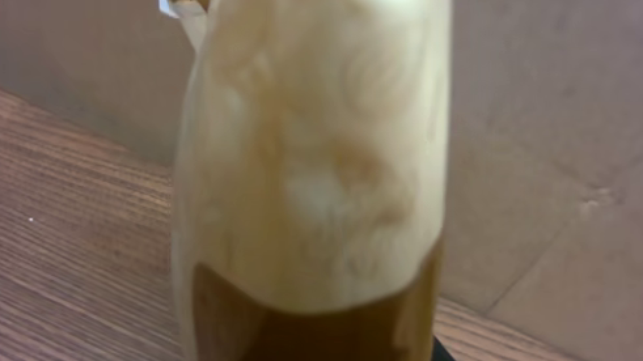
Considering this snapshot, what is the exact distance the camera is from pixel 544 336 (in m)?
0.295

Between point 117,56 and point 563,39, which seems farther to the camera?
point 117,56

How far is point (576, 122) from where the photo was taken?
20.6cm

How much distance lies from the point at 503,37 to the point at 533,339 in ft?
0.691

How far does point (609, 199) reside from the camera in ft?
0.732

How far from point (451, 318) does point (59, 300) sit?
236 millimetres

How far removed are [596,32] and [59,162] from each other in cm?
32.7

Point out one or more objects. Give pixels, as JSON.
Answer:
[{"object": "glossy packet", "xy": [312, 170]}]

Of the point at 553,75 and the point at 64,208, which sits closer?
the point at 553,75

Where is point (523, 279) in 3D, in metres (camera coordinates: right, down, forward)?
(0.132, 0.064, 0.274)

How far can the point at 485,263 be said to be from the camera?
0.277 metres

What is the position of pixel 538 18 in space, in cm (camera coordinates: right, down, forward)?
(9.8, -7.3, 18.6)

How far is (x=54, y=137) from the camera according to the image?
31.1cm

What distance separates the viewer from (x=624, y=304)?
0.848ft

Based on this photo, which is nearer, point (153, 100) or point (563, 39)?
point (563, 39)

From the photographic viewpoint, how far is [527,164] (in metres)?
0.228

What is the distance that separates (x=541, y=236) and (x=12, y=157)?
0.346m

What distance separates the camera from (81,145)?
0.312m
